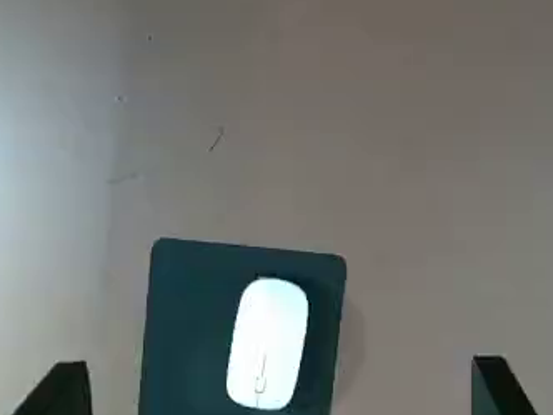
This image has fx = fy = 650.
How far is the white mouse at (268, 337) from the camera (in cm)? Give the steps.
Physical size ≈ 10.6 cm
Edges: (256, 407), (279, 280)
Apparent size = √((279 − 256)² + (407 − 280)²) = 129 px
Depth = focal length × physical size ÷ apparent size = 650 × 10.6 ÷ 129 = 53.4 cm
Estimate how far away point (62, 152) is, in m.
0.531
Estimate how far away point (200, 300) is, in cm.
54.3
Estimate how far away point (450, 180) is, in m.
0.538
